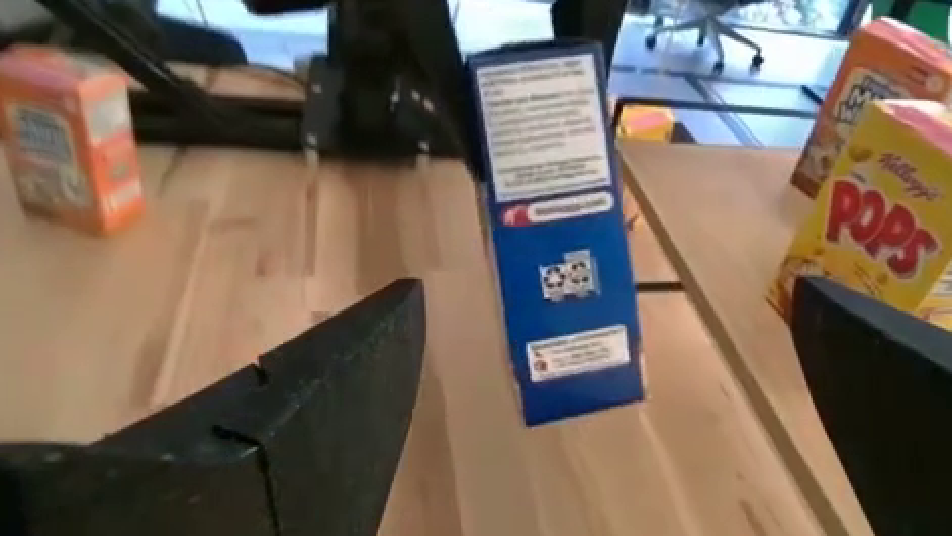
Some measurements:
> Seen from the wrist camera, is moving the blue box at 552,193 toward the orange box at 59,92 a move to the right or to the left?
left
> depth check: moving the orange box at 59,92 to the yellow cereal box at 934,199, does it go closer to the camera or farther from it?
closer
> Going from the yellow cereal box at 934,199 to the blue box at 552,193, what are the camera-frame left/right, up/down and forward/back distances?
left 0.158m, then up 0.003m, then back 0.065m
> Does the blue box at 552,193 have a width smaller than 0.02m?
nope
